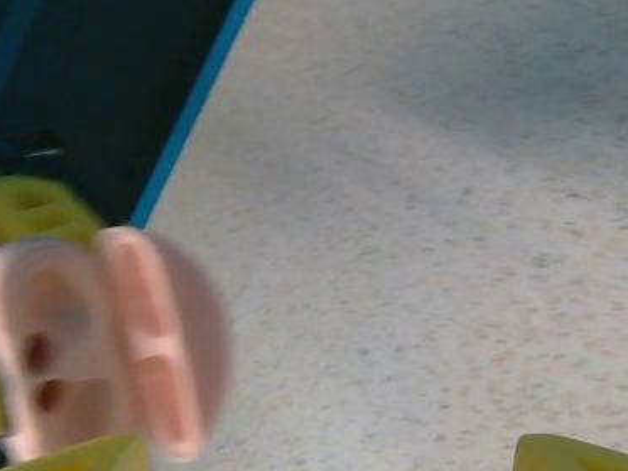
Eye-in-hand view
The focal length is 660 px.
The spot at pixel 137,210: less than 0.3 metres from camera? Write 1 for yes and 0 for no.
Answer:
0
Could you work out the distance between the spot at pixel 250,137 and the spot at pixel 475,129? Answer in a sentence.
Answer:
The spot at pixel 475,129 lies at a distance from the spot at pixel 250,137 of about 0.254 metres.
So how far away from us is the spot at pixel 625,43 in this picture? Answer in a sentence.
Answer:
Measured from the camera, the spot at pixel 625,43 is 0.297 metres away.
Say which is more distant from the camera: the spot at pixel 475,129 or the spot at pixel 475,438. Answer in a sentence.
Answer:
Out of the spot at pixel 475,129 and the spot at pixel 475,438, the one further from the camera is the spot at pixel 475,129.
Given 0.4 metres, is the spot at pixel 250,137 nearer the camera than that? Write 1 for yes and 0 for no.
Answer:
0
